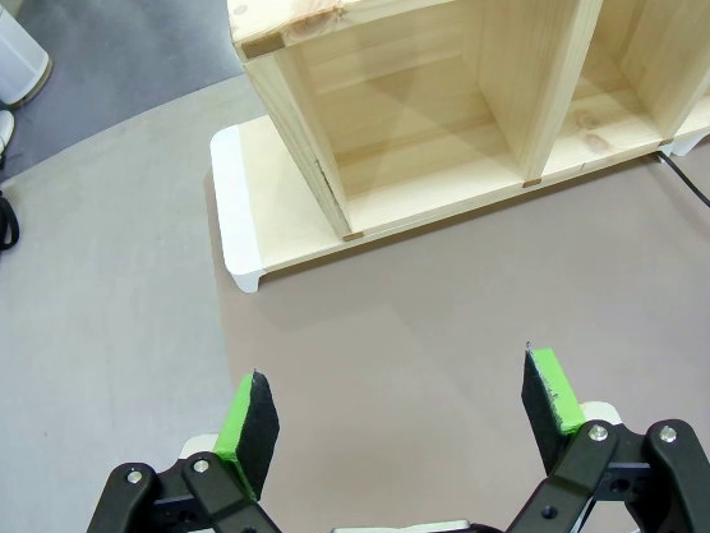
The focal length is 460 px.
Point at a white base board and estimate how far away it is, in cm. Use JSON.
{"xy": [234, 215], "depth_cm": 50.4}
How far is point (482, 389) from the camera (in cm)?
44.5
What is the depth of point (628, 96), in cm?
45.7
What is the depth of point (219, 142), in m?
0.547
